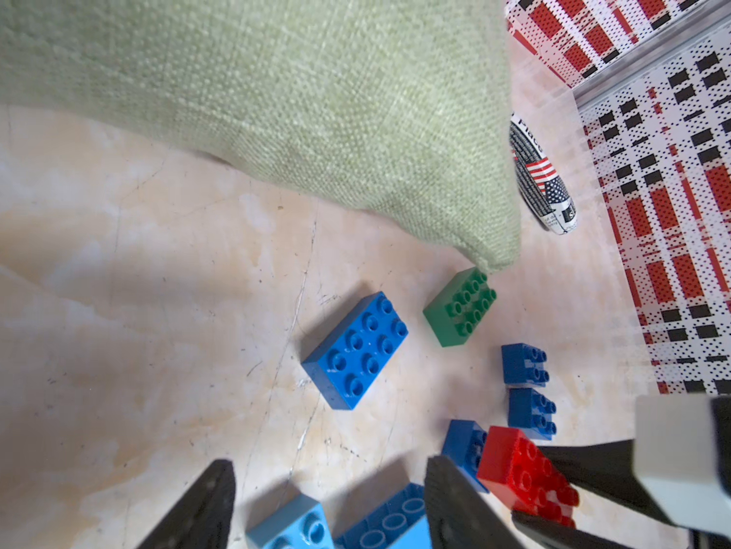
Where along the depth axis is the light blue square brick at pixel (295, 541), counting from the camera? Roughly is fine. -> about 14 cm
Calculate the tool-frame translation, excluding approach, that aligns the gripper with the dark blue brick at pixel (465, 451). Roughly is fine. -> 9 cm right, 10 cm down
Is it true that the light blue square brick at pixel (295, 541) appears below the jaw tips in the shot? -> yes
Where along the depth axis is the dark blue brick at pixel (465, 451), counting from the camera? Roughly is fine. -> about 22 cm
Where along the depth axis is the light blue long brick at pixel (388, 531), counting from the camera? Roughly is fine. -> about 17 cm
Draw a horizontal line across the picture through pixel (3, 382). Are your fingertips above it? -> no
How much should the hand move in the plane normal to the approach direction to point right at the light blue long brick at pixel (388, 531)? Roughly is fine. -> 3 cm right, 9 cm down
